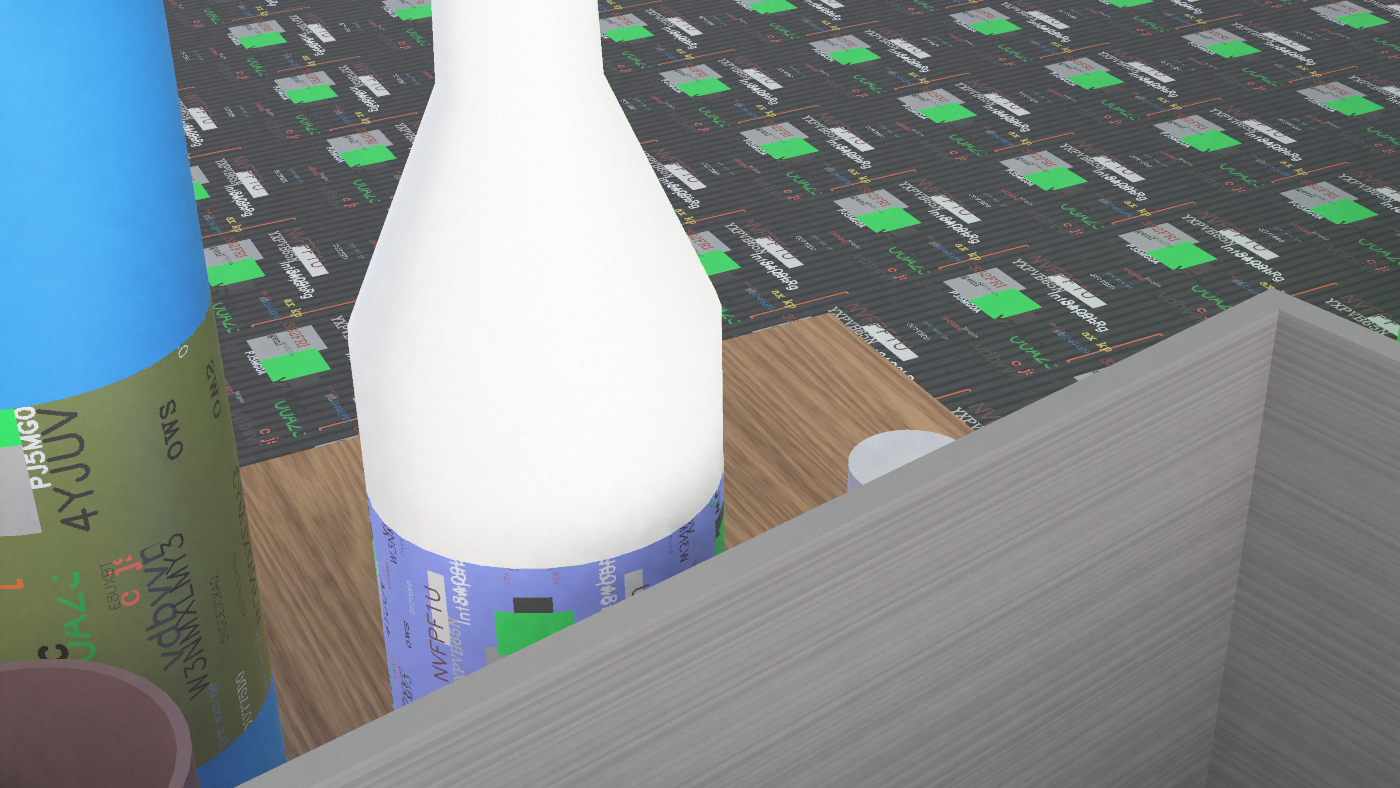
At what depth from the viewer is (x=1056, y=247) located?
223.3 centimetres

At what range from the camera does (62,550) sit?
17.66 inches

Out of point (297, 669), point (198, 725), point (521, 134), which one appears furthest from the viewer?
point (297, 669)

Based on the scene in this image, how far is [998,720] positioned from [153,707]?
181 mm

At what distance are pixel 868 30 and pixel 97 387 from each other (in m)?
2.509

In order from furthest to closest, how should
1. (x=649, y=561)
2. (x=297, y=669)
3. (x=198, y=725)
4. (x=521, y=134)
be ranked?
(x=297, y=669)
(x=198, y=725)
(x=649, y=561)
(x=521, y=134)

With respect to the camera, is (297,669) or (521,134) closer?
(521,134)

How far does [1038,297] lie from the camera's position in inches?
83.80

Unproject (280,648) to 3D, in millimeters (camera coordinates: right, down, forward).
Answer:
(-130, 79, 603)

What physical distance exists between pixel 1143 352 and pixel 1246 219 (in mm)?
1966

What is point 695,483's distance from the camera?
0.393m

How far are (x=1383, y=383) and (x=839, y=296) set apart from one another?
173.1 centimetres

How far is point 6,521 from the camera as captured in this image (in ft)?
1.450

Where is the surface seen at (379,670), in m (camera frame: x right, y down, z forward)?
(-0.098, 0.084, 0.593)

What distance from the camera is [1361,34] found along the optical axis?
9.217 ft

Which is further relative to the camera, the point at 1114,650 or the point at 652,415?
the point at 1114,650

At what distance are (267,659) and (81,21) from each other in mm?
191

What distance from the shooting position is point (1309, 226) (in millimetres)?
2270

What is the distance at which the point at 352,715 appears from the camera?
22.65 inches

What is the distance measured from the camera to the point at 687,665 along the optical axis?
34.5cm

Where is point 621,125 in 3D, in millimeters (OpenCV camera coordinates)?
(-15, -51, 371)

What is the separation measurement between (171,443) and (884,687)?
0.181 meters

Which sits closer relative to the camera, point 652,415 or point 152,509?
point 652,415
